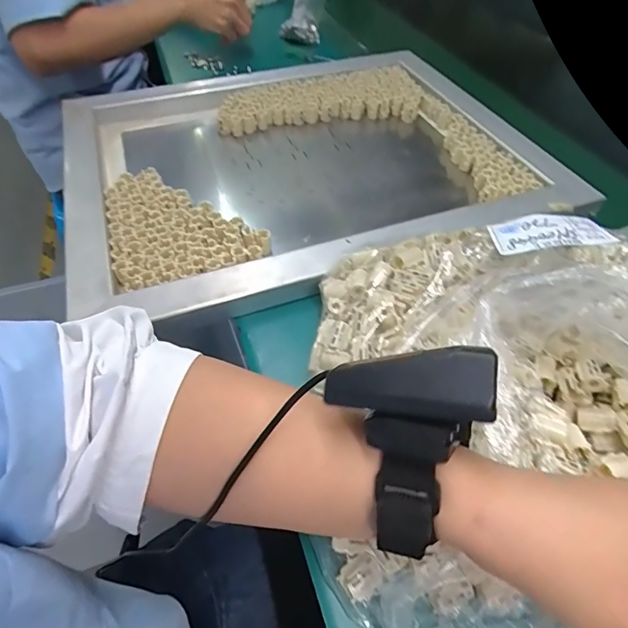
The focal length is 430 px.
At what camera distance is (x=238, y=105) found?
1.814ft

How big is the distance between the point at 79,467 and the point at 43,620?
6.8cm

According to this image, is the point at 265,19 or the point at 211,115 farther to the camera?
the point at 265,19

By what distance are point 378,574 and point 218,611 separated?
0.822ft

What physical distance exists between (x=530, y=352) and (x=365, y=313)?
0.125m

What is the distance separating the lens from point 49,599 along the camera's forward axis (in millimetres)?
202

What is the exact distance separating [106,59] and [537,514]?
74.2 cm

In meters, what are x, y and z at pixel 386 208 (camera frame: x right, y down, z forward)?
(0.077, -0.113, 0.455)

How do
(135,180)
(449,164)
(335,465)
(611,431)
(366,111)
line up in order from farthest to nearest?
(366,111)
(449,164)
(135,180)
(611,431)
(335,465)

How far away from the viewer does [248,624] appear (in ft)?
1.351

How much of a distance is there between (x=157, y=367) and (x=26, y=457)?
0.071 m

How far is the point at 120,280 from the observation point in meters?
0.376

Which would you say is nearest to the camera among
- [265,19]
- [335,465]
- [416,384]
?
[416,384]

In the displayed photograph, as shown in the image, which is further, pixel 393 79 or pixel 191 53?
pixel 191 53

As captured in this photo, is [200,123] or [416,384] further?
[200,123]

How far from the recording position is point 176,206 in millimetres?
424

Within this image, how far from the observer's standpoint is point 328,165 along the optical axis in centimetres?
50.8

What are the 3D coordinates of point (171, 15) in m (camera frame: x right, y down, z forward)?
(-0.212, -0.444, 0.635)

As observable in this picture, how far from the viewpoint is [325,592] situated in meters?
0.237

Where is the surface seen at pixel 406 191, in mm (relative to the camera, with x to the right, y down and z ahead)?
(103, -136, 475)

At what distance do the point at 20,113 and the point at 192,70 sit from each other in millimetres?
308

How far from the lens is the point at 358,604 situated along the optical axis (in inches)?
9.14

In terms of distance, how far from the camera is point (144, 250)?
1.261ft
